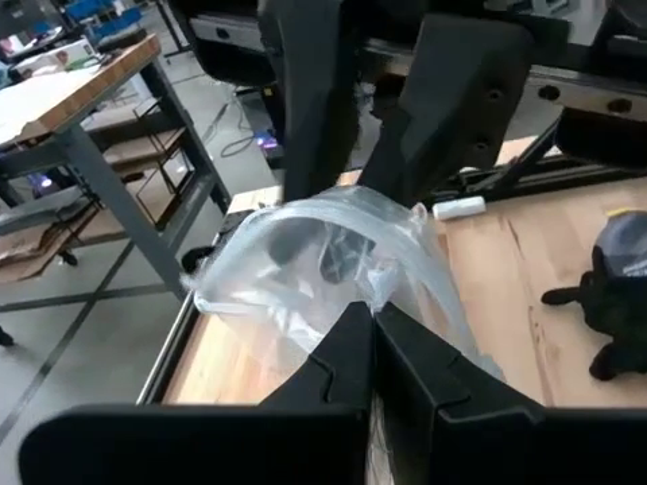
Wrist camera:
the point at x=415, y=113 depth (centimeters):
12
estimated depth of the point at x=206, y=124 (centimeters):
370
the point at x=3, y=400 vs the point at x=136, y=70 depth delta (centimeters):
36
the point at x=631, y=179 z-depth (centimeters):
65
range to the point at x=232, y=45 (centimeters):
19
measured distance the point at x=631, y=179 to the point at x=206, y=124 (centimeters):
350
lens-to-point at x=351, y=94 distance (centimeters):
14
